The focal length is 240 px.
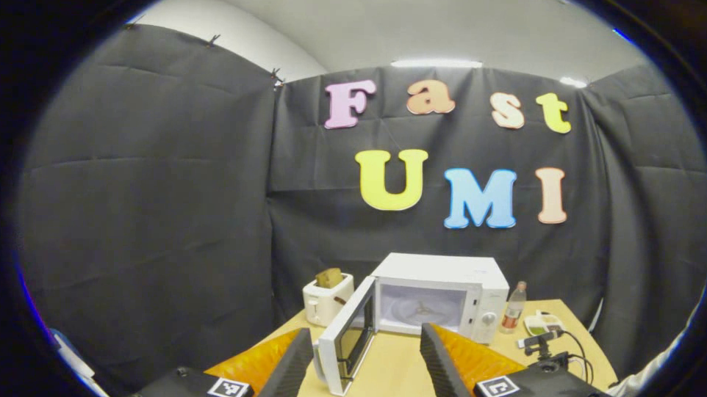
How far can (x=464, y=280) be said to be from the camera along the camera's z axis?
602 millimetres

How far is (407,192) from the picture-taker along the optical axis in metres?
1.102

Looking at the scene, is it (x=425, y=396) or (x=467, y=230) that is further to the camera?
(x=467, y=230)

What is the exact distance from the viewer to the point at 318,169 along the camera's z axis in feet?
4.060

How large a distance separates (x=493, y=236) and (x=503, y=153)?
47.9cm

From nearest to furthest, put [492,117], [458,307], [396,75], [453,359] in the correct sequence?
1. [453,359]
2. [458,307]
3. [492,117]
4. [396,75]

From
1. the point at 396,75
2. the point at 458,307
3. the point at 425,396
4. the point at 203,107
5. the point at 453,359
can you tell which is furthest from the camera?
the point at 396,75

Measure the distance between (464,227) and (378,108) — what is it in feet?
2.740

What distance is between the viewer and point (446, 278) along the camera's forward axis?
24.81 inches

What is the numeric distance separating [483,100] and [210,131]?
1378 mm

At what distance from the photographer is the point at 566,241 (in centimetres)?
82.7

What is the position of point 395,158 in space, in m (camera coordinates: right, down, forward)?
(0.206, -0.226, 1.134)

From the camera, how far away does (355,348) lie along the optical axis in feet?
1.588

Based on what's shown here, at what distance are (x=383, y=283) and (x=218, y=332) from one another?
822 millimetres

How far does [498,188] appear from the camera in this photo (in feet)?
3.233

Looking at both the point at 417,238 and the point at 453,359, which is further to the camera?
the point at 417,238

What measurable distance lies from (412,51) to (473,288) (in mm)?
3131

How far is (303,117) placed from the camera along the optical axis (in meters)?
1.298

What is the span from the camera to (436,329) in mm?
118

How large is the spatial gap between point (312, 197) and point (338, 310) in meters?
0.669

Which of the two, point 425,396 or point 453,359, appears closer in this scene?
point 453,359

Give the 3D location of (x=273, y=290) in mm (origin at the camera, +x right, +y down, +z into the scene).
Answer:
(-484, 602, 1222)

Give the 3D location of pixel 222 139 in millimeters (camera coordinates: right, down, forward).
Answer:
(-637, -342, 987)
